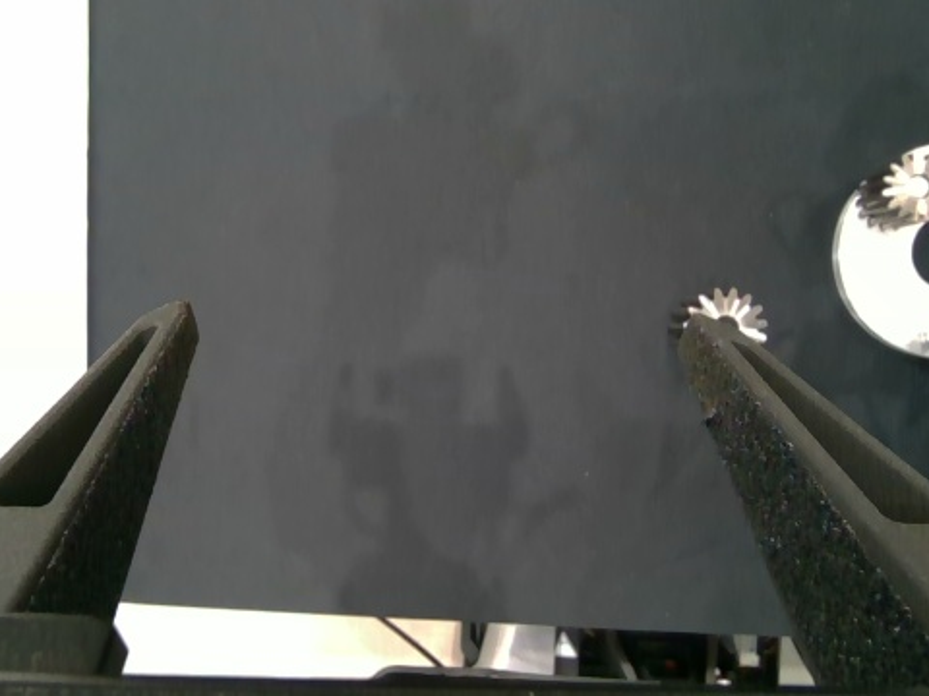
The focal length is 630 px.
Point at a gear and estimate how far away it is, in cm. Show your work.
Location: (904, 194)
Opposite edges: (890, 168), (922, 221)
Apparent span = √((922 − 890)² + (221 − 168)²) = 62 px
Physical span ≈ 3.8 cm
Depth = focal length × physical span / apparent span = 630 × 3.8 / 62 = 38.6 cm
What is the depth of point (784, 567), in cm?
9.2
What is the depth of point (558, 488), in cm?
43.4
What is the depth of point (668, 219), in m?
0.424
